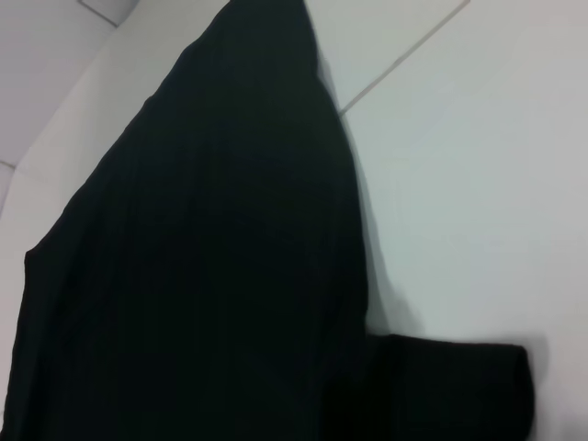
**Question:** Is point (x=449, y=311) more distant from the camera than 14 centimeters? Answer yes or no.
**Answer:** Yes

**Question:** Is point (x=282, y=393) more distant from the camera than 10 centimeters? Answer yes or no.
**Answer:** Yes

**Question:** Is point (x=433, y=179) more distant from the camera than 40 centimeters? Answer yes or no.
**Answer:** No

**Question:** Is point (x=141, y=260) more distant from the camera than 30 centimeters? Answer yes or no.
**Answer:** Yes

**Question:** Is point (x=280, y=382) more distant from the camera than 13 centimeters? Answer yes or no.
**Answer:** Yes

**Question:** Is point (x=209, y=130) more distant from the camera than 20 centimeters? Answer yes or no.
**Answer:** Yes

